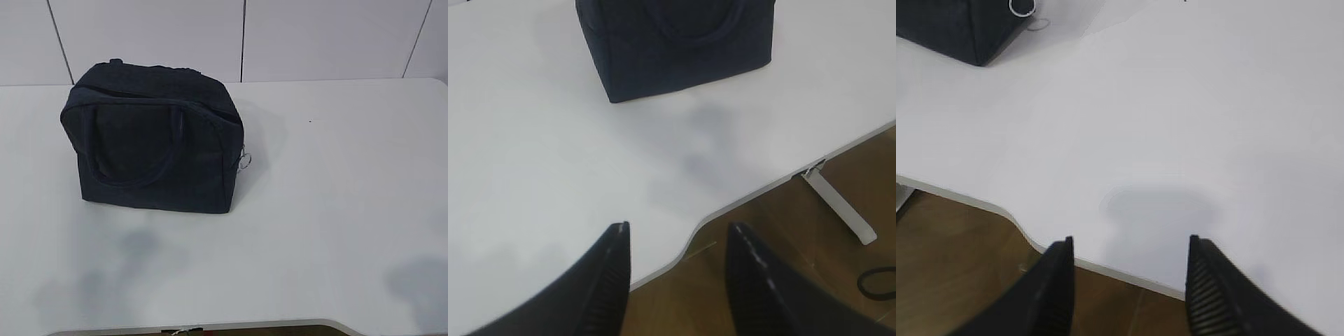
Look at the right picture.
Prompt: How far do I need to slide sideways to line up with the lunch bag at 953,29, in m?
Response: left by 0.183 m

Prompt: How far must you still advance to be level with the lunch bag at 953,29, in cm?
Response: 37.2 cm

